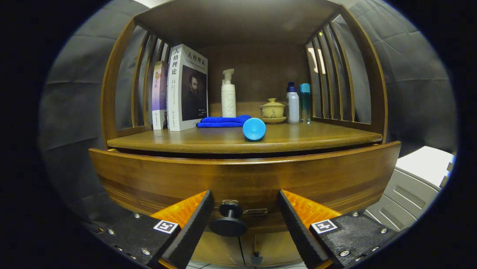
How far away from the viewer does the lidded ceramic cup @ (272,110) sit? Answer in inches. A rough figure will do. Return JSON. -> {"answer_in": 16}
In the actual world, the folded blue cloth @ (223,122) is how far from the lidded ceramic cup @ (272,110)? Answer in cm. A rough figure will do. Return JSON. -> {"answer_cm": 14}
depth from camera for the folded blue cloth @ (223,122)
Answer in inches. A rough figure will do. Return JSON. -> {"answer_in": 15}
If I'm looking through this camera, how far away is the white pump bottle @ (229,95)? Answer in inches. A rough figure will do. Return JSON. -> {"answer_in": 17}
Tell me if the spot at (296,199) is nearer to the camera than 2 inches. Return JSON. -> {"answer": false}
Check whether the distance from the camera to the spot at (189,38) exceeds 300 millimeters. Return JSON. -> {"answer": true}
